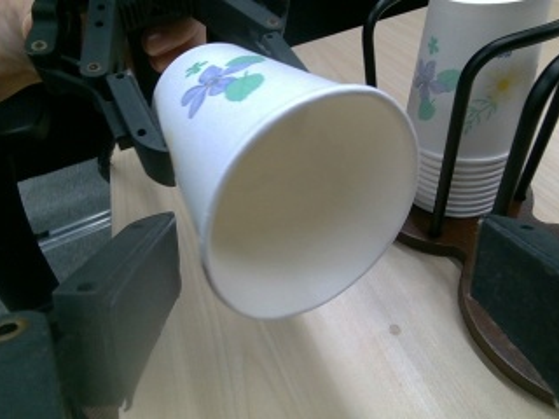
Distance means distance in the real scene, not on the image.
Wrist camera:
> So how far is the spot at (430, 156) from the spot at (484, 257)?
roughly 13.6 cm
> Of the spot at (493, 381) and the spot at (41, 191), which has the smaller depth?
the spot at (493, 381)
> Estimate how far from the lens the spot at (430, 156) is.
roughly 21.4 cm
